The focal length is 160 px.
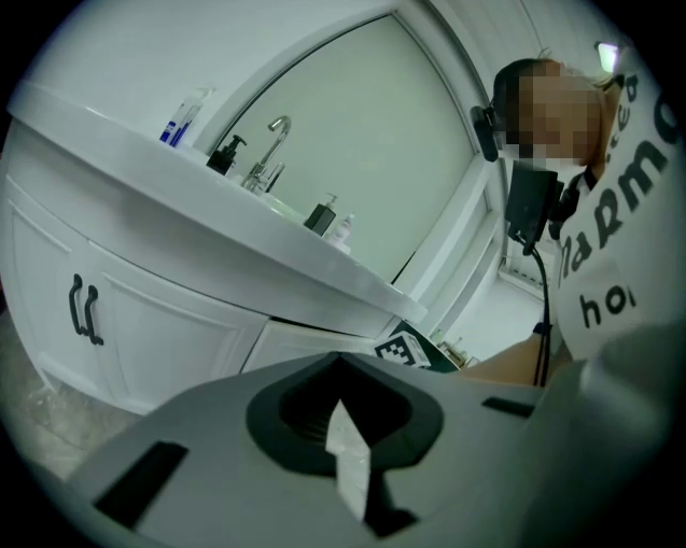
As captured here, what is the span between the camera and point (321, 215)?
0.571 meters

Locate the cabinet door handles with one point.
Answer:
(88, 312)

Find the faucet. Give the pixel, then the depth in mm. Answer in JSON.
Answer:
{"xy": [273, 149], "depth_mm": 418}

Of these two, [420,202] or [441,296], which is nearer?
[420,202]

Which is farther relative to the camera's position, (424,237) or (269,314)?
(424,237)

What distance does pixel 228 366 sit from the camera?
0.770 feet

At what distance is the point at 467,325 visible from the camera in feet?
10.210

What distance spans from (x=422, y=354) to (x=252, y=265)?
29.2cm

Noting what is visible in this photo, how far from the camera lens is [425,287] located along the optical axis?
4.593ft

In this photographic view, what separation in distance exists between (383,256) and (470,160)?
146.5 cm

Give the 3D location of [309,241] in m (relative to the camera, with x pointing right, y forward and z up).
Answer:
(-0.037, 0.175, 0.036)

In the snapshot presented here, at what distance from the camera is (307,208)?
828 mm

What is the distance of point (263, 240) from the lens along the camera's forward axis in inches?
5.98

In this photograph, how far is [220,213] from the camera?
0.404 feet

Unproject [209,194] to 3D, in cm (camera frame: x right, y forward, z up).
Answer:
(-11.9, 11.2, 7.1)

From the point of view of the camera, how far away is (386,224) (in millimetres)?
1124

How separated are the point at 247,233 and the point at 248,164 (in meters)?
0.724

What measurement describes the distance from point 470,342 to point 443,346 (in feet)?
4.862

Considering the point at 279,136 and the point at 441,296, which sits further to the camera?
the point at 441,296
